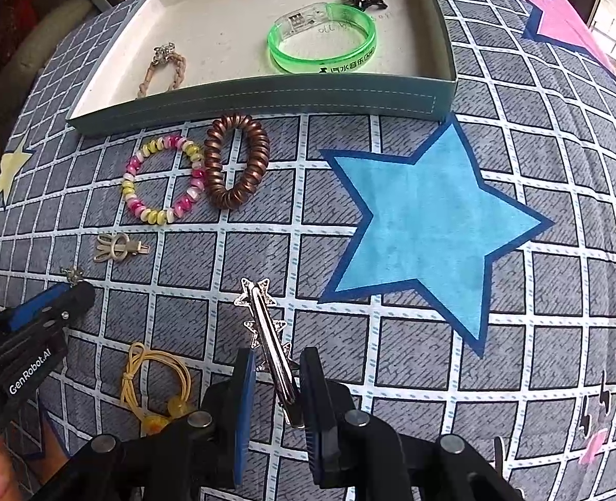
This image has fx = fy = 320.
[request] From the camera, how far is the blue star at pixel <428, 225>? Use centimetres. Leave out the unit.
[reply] 15.6
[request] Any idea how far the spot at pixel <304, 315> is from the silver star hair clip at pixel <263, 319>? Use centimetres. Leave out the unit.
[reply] 3.8
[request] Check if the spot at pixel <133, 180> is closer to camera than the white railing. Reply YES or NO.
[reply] Not in frame
